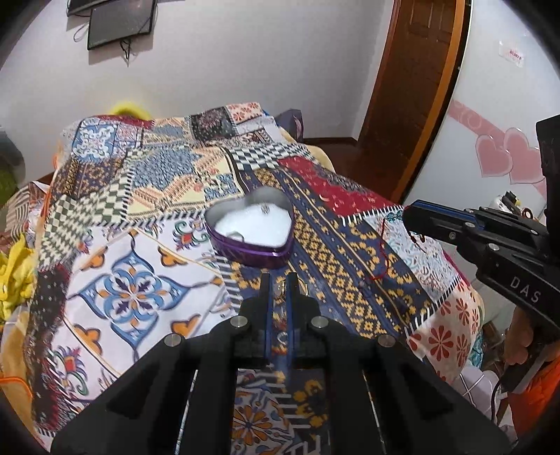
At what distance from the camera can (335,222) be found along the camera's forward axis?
27.0 cm

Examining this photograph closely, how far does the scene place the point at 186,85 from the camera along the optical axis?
1044 millimetres

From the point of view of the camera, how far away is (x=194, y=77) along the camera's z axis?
103.0cm

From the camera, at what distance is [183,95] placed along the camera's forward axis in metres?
1.078

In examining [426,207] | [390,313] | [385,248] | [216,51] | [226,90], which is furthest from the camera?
[226,90]

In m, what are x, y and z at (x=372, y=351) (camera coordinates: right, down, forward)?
(0.033, 0.046, 0.064)

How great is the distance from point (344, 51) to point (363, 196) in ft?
5.803

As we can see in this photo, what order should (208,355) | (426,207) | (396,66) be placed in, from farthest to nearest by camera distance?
(396,66) > (426,207) > (208,355)

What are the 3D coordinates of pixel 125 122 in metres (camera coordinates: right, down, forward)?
(-0.487, -0.323, 0.485)

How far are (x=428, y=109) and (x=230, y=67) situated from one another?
1.505 m

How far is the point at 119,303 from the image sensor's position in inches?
5.83

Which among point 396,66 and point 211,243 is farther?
point 396,66

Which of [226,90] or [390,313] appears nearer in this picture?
[390,313]

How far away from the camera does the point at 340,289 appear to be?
0.203 meters

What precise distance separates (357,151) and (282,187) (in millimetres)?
2002

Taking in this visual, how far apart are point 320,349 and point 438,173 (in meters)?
1.209

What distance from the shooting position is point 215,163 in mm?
333

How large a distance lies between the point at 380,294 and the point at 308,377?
112 millimetres

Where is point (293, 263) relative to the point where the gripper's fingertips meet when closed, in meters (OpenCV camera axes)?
(0.013, 0.005, 0.095)

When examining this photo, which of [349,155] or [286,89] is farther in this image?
[349,155]

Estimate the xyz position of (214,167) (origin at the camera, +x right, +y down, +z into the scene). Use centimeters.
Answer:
(-10.7, -9.4, 32.7)

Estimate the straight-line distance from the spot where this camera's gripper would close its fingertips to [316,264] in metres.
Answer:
0.101

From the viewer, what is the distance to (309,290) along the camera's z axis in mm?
203

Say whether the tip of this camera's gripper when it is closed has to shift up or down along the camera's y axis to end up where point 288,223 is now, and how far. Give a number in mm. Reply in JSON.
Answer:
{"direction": "up", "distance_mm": 37}

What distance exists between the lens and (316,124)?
1782mm

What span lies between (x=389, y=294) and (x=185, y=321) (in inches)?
7.90

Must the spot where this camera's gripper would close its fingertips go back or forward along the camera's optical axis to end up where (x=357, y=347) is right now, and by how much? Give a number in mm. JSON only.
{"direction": "back", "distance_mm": 63}
